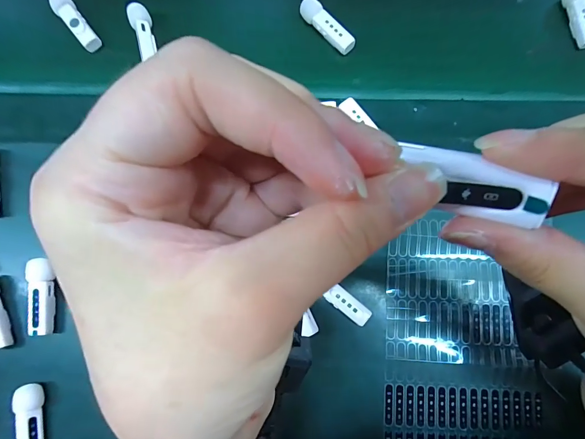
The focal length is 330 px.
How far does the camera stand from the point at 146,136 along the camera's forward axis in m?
0.065

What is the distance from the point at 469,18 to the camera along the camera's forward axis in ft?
1.251

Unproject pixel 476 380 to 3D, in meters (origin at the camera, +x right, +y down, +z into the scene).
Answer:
(0.157, 0.137, 0.260)

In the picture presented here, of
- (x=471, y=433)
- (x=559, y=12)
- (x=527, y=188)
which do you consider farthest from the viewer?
(x=559, y=12)

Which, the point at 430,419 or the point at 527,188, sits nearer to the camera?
the point at 527,188

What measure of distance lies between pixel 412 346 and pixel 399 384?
3.5 centimetres

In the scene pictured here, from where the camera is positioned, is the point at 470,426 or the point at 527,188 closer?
the point at 527,188

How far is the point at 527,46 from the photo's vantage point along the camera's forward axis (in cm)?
32.9

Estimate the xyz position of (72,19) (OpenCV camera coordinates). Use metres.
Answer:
(-0.207, -0.188, 0.354)

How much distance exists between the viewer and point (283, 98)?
63mm

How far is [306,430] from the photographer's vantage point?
0.262 m

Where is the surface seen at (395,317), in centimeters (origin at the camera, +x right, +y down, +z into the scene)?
(9.1, 8.6, 27.6)

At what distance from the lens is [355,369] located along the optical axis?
0.273m

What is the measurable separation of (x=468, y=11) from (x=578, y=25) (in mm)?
111

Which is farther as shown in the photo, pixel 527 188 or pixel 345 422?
pixel 345 422

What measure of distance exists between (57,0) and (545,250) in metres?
0.456

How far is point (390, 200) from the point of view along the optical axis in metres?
0.072

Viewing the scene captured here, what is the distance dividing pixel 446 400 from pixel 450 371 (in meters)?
0.025

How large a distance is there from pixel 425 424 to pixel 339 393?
0.076 meters

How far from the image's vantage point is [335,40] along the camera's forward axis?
33.3cm

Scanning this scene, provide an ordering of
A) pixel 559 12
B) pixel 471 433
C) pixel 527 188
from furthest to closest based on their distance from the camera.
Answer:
pixel 559 12, pixel 471 433, pixel 527 188

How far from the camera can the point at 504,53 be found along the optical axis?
1.143 feet

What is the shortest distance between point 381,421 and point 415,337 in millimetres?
76
